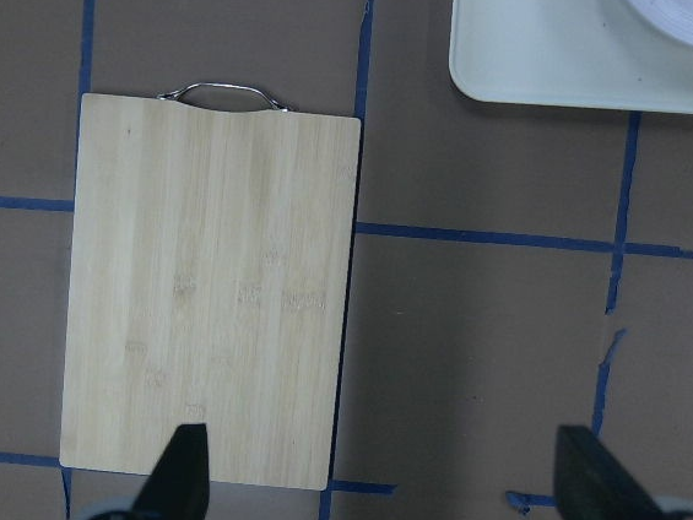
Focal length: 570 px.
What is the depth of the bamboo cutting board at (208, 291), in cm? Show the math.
True size ≈ 24.3 cm
Edge pixels: (70, 279), (343, 304)
Size in pixels = √((343 − 70)² + (304 − 279)²) = 274 px
Distance = focal length × true size ÷ size in pixels = 570 × 24.3 ÷ 274 = 50.6 cm
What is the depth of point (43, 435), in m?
0.521
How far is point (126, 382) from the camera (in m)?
0.509
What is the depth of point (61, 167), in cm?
50.3
